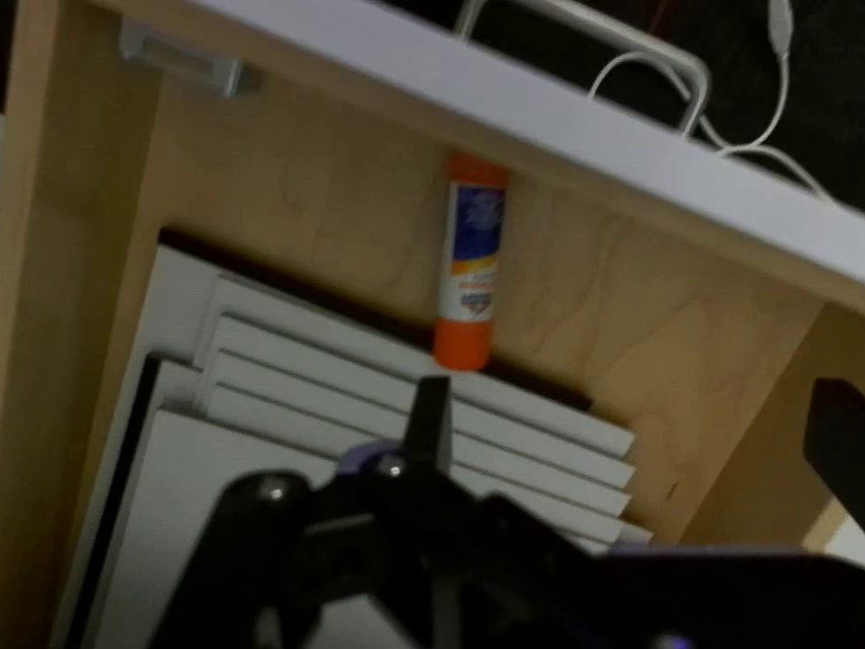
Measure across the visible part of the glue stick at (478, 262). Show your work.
Actual size ~ 2.3 cm
Edges: (447, 260), (497, 264)
Size in pixels = sqrt((497 - 447)**2 + (264 - 260)**2) = 50 px
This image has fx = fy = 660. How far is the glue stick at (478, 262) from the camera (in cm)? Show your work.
Depth = focal length * actual size / size in pixels = 660 * 2.3 / 50 = 30.4 cm
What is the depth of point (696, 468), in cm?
38.2
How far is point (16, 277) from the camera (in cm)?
24.0
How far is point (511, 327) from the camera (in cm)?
34.5
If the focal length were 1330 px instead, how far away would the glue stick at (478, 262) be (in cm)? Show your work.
Depth = focal length * actual size / size in pixels = 1330 * 2.3 / 50 = 61.2 cm
